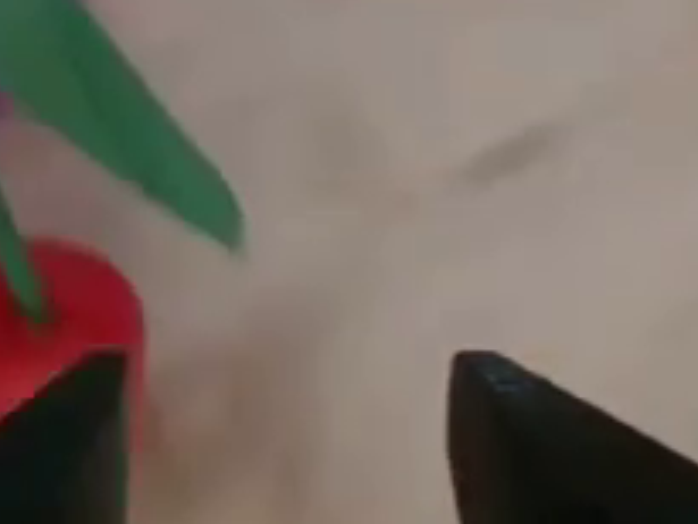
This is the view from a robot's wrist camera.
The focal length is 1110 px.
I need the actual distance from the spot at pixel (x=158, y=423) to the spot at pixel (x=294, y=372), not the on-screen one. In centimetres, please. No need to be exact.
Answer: About 3 centimetres apart.
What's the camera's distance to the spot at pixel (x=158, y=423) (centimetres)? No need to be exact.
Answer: The spot at pixel (x=158, y=423) sits about 20 centimetres away.
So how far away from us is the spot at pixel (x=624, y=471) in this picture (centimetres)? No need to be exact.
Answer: Somewhere near 8 centimetres.
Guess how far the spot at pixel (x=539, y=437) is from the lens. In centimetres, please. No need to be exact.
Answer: About 9 centimetres from the camera.
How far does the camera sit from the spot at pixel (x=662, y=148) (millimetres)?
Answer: The spot at pixel (x=662, y=148) sits about 227 millimetres away.
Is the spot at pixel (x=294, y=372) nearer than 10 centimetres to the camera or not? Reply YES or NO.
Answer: NO
